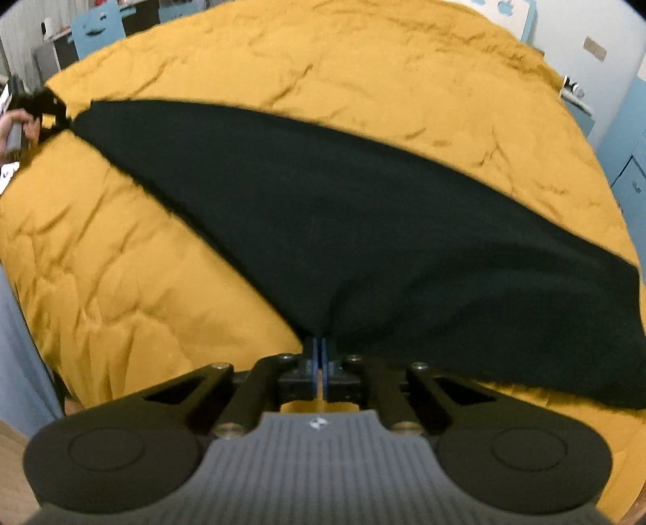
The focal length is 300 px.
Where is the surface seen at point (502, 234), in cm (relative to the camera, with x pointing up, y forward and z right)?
(3.2, 22.5, 15.7)

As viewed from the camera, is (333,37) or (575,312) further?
(333,37)

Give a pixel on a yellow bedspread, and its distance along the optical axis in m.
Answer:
(363,60), 0.555 m

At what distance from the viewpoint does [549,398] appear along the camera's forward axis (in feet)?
0.576

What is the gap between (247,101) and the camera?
15.95 inches

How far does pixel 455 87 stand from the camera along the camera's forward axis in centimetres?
51.0

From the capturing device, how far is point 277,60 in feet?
1.743

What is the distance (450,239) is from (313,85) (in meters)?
0.392

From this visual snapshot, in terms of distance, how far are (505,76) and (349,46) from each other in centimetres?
50.9

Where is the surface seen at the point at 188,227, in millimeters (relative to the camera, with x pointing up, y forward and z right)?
(34, 219, -103)

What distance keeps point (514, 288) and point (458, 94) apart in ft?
1.577

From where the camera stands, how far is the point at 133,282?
0.184 meters

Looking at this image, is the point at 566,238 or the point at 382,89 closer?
the point at 566,238

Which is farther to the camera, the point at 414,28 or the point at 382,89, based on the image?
the point at 414,28

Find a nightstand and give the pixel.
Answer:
(583, 118)

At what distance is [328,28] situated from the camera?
77.9 centimetres

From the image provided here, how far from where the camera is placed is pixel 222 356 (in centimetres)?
16.1

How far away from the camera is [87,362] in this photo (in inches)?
6.78

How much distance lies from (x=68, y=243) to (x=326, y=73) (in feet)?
1.677
